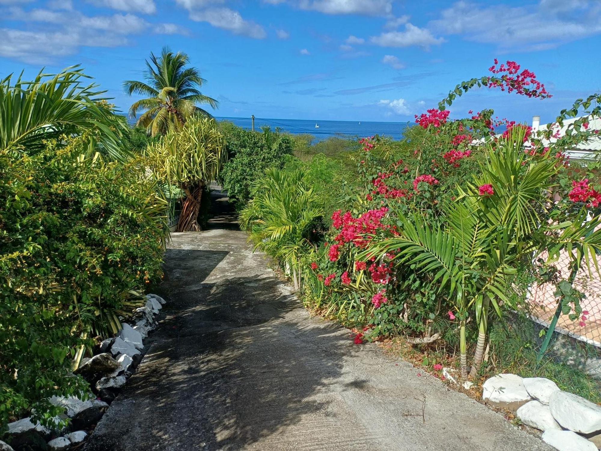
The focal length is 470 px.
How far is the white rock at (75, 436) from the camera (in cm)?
381.1
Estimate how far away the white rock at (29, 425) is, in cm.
355.7
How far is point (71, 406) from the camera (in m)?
4.117
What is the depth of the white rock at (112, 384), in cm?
473.8
